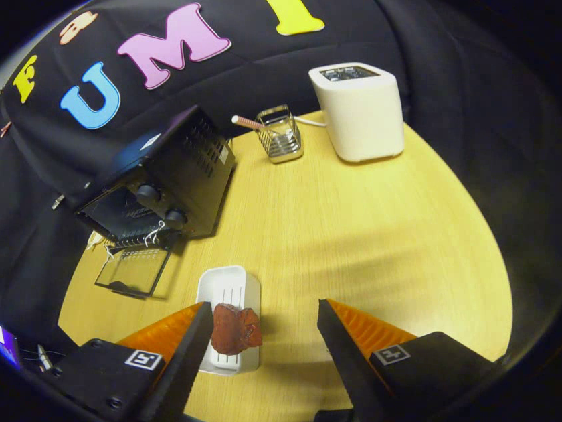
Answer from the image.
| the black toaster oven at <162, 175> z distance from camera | 0.267 m |
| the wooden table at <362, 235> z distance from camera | 0.266 m |
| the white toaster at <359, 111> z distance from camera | 0.270 m |
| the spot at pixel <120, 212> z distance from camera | 0.465 m |
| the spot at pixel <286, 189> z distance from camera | 0.378 m |
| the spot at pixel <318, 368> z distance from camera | 0.169 m |
